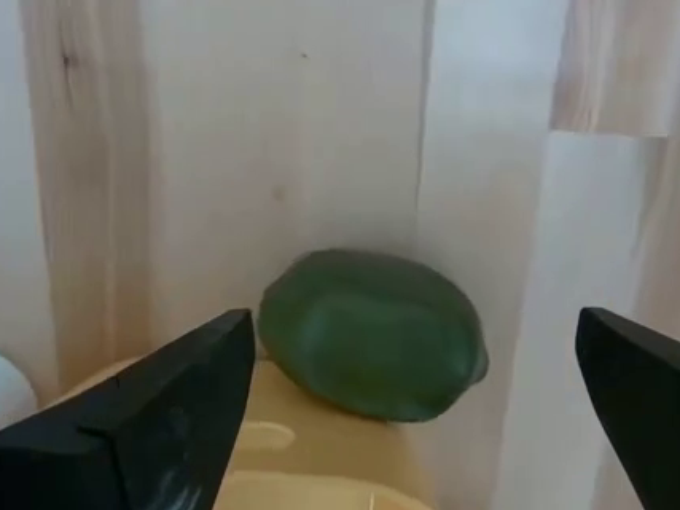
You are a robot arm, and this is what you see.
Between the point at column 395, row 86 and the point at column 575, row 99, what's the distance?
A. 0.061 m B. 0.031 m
A
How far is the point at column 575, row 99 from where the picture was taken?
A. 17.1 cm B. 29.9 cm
A
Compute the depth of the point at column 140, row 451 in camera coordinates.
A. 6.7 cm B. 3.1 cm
A
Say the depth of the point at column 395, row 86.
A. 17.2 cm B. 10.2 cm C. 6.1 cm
A
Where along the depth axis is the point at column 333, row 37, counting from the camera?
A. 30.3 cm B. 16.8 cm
B
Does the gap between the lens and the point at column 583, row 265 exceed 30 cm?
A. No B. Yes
A
